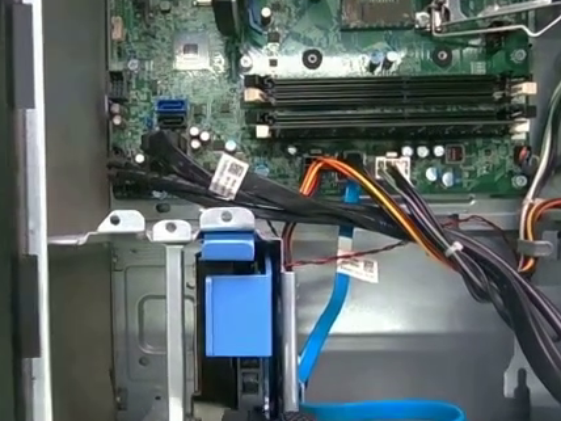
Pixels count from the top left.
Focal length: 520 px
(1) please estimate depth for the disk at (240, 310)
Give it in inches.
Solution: roughly 6.5 in
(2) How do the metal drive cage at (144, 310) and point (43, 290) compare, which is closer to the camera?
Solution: point (43, 290)
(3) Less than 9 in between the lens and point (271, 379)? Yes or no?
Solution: yes
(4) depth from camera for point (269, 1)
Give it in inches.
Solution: roughly 12.2 in
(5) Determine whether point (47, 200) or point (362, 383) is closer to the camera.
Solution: point (47, 200)
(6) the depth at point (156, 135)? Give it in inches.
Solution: roughly 10.2 in
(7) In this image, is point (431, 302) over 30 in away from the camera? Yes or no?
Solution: no
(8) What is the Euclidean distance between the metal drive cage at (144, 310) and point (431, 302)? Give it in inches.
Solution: roughly 7.0 in
